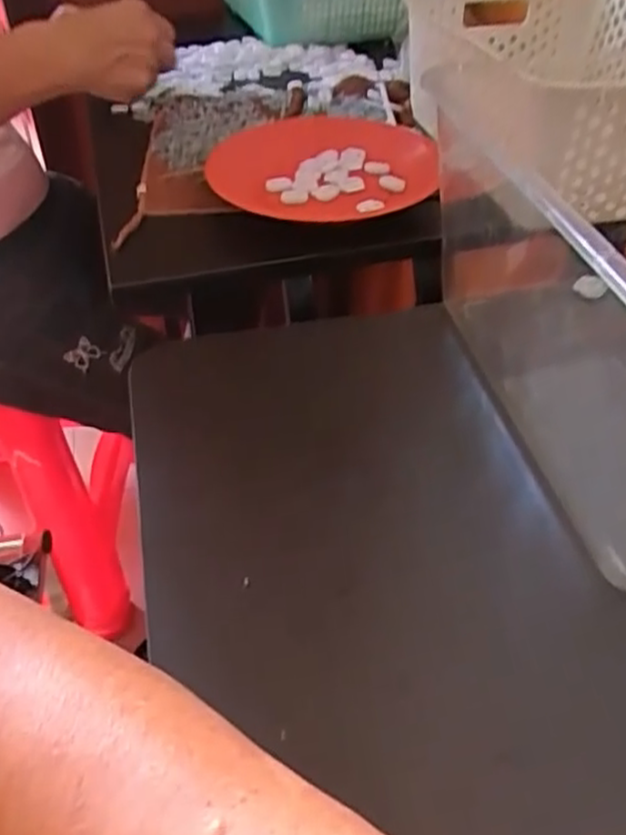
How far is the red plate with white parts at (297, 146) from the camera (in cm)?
63.1
